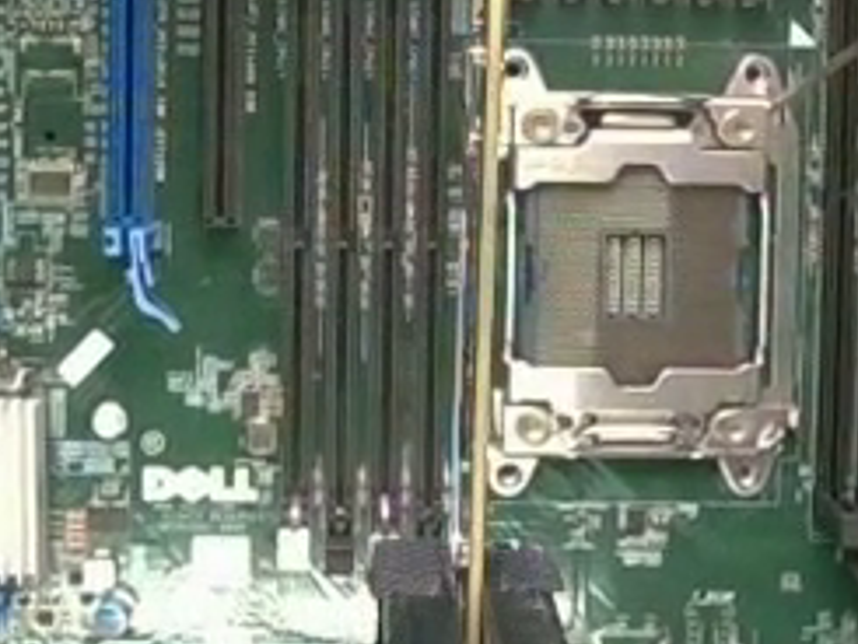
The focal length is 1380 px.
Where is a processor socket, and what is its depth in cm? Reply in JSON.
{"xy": [653, 204], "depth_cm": 31.9}
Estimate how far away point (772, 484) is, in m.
0.324
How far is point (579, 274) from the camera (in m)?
0.319
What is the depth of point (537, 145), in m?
0.316
